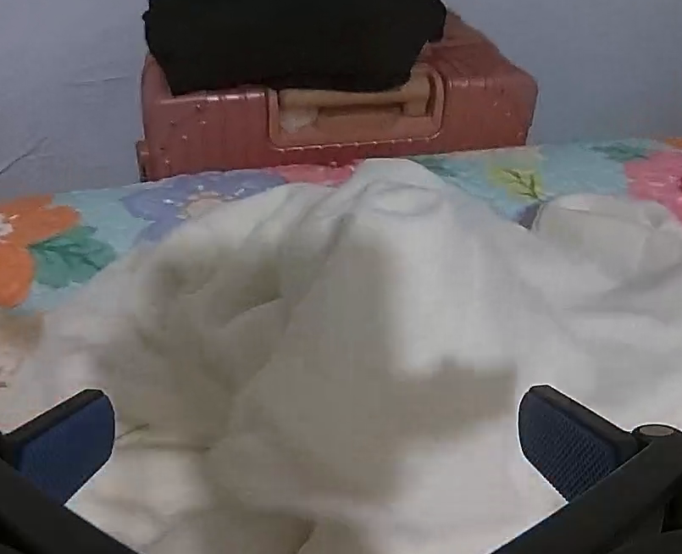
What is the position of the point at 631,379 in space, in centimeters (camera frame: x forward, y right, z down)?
(30.6, 15.1, 5.4)

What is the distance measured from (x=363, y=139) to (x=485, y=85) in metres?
0.15

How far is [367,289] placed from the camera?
206 millimetres

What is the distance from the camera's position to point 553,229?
438 mm

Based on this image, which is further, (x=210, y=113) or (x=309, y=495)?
(x=210, y=113)

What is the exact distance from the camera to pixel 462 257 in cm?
22.5

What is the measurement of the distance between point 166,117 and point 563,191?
1.229ft

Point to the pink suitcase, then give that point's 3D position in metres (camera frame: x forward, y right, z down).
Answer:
(325, 120), at (0.609, -0.014, -0.151)

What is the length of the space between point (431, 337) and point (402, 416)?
0.090ft

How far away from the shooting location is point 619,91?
1042 mm

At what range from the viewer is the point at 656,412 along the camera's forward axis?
0.964ft

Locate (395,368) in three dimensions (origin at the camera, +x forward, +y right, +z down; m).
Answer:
(0.206, 0.018, 0.030)

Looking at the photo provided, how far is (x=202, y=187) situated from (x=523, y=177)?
0.951 feet

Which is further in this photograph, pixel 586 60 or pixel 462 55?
pixel 586 60

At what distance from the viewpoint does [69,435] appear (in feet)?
0.35

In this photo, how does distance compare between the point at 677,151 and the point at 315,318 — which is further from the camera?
the point at 677,151

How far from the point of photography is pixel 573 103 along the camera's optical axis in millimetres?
1034

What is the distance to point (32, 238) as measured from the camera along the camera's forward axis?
19.11 inches
